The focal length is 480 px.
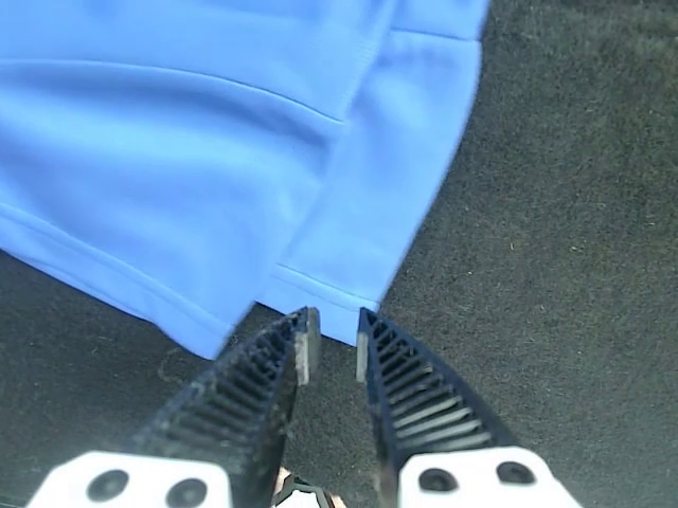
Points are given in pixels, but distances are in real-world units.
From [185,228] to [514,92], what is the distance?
11.7 cm

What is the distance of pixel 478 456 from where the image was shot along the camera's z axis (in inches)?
3.10

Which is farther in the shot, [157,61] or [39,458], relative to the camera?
[39,458]

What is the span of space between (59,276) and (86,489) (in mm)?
128

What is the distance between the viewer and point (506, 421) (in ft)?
0.65

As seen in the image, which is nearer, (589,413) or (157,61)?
(157,61)

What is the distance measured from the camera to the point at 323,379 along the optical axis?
0.19m

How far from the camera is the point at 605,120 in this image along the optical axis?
0.16 metres

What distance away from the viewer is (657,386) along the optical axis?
190mm

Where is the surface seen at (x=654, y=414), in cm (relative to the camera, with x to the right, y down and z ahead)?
(13.0, 6.8, 19.4)

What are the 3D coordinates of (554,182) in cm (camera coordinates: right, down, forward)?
(7.5, -2.2, 16.3)

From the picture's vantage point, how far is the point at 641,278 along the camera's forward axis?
0.17m

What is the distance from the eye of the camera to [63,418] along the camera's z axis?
208 millimetres

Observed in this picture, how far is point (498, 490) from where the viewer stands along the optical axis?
7.4 cm

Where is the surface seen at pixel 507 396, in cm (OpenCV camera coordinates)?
(7.0, 6.0, 19.4)

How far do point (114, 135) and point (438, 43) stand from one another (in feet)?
0.35

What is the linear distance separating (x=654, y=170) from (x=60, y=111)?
0.639 feet

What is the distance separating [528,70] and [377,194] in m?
0.06

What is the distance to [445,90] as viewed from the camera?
15.4 centimetres

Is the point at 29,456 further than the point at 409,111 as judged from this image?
Yes

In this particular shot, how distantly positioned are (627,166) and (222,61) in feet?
0.45
